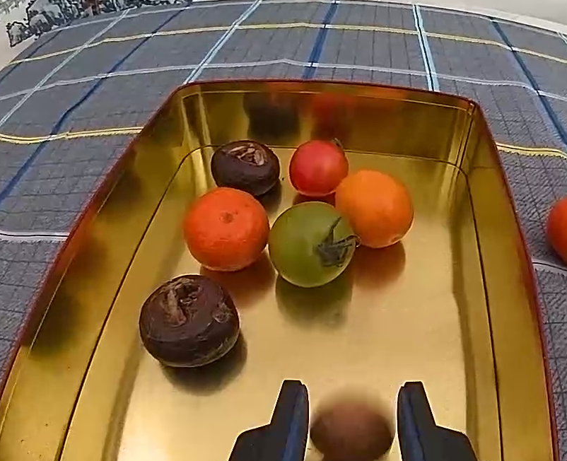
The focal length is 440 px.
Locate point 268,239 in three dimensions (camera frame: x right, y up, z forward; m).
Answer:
(-0.007, -0.004, 0.199)

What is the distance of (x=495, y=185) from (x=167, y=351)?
0.515 ft

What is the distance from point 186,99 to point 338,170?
101 mm

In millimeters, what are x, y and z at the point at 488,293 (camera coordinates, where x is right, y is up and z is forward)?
(93, -27, 181)

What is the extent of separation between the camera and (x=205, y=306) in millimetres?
166

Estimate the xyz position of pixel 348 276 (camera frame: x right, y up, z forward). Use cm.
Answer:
(3.1, -2.1, 20.2)

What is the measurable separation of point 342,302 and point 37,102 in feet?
1.26

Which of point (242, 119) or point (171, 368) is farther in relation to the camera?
point (242, 119)

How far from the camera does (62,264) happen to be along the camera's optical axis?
15.7 centimetres

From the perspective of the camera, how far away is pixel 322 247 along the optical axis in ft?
0.58

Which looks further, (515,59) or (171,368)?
(515,59)

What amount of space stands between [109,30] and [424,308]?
55.2 centimetres

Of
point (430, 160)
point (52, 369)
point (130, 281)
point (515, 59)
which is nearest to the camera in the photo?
point (52, 369)

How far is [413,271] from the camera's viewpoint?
20.0 cm

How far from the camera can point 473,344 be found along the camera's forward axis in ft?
0.56

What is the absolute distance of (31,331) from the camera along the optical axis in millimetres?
137

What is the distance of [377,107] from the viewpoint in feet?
0.78

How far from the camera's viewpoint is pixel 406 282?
196 mm

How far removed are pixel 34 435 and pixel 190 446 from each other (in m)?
0.06

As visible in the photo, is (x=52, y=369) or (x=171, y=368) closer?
(x=52, y=369)

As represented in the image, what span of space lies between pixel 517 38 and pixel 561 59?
6.2cm

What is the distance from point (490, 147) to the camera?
193 millimetres

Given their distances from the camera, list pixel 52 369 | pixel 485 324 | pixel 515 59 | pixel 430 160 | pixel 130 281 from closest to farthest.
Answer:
pixel 52 369 → pixel 485 324 → pixel 130 281 → pixel 430 160 → pixel 515 59
